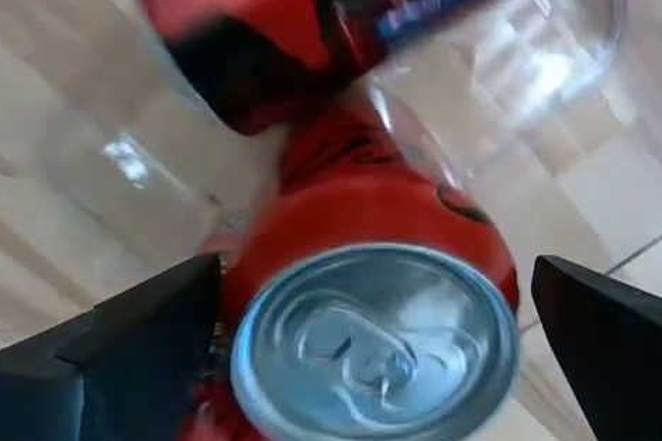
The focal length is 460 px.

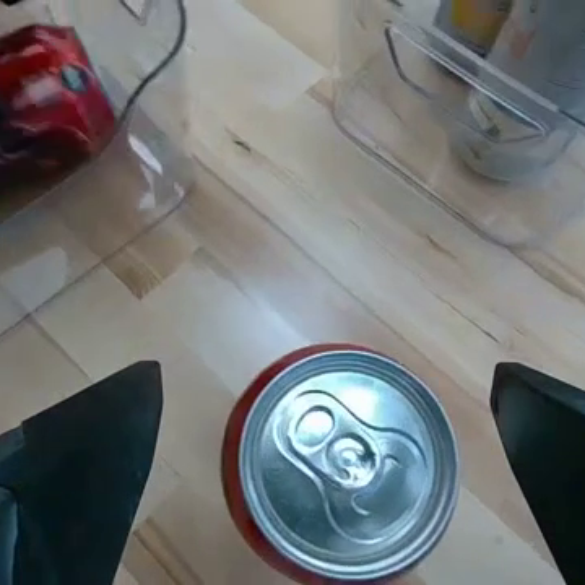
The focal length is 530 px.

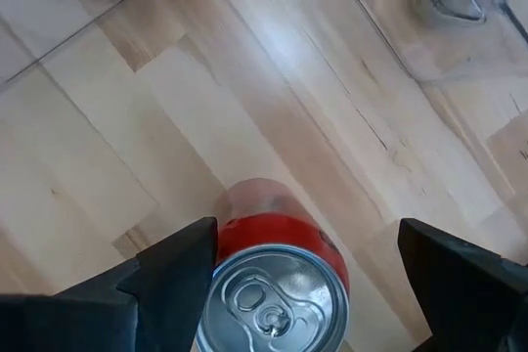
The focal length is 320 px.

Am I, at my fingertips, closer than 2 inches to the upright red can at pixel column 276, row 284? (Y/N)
Y
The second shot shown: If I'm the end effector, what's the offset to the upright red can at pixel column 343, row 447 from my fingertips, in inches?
0.2 to the right, 1.0 down, 0.5 forward
